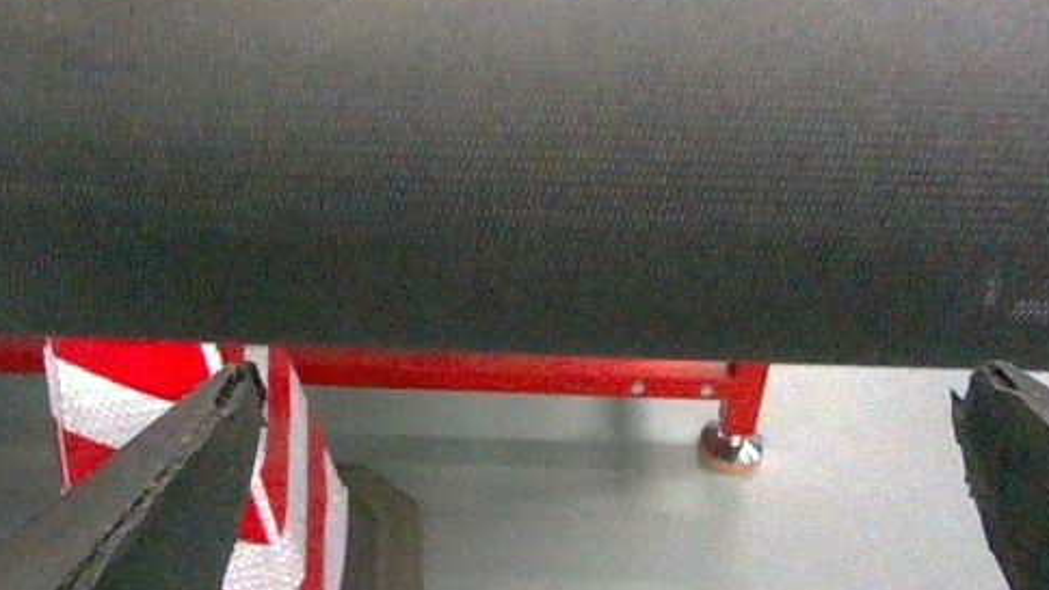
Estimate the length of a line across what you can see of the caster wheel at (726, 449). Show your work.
Physical size ≈ 7.6 cm
Endpoints: (700, 441), (760, 460)
Apparent size = √((760 - 700)² + (460 - 441)²) = 63 px
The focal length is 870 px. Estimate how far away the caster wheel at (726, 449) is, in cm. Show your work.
Distance from the camera = focal length × physical size / apparent size = 870 × 7.6 / 63 = 105.0 cm
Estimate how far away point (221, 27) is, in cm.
20.1
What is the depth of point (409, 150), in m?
0.180
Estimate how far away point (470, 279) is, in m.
0.181
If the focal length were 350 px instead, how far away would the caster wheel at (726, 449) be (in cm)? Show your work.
Distance from the camera = focal length × physical size / apparent size = 350 × 7.6 / 63 = 42.2 cm
